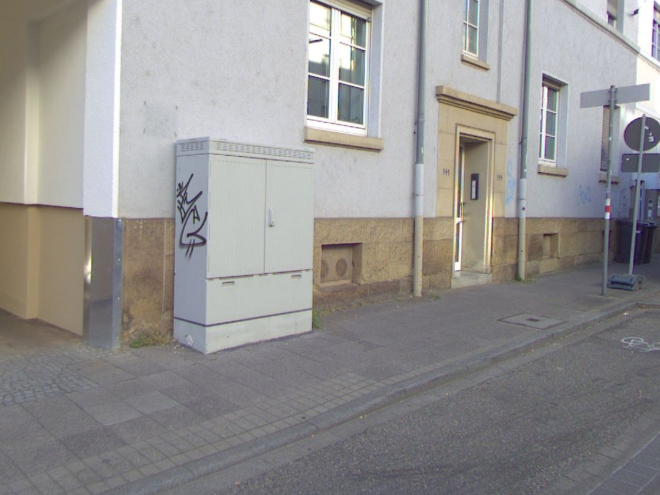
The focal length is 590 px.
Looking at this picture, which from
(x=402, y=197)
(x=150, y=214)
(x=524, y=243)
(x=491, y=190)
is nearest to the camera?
(x=150, y=214)

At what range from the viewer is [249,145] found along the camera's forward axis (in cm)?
534

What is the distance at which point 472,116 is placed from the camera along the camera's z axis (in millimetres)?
9655

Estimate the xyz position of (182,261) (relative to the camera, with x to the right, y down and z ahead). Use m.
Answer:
(-1.36, 0.12, 5.29)

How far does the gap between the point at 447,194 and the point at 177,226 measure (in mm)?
5043

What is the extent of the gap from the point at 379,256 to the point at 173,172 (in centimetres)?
340

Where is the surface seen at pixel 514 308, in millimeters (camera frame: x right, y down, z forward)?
(2357, 741, 8036)

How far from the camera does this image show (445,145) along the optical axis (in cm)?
908

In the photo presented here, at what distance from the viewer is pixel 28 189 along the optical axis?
5836 millimetres

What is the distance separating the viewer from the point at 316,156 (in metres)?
6.85

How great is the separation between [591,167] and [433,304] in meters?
8.02

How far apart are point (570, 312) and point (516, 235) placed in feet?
10.9

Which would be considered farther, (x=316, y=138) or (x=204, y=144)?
(x=316, y=138)

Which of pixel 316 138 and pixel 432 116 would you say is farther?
pixel 432 116

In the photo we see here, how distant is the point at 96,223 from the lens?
16.2 ft

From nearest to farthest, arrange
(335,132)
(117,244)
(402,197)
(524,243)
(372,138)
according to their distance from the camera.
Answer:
1. (117,244)
2. (335,132)
3. (372,138)
4. (402,197)
5. (524,243)

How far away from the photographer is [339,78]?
7.35 metres

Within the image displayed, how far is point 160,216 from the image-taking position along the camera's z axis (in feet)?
17.2

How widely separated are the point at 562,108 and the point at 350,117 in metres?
6.76

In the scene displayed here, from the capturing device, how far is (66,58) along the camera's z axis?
5.38 metres

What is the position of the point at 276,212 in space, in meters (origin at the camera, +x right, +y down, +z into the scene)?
(-0.52, -0.33, 5.59)

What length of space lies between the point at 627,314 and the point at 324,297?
438 centimetres

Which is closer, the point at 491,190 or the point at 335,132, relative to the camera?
the point at 335,132
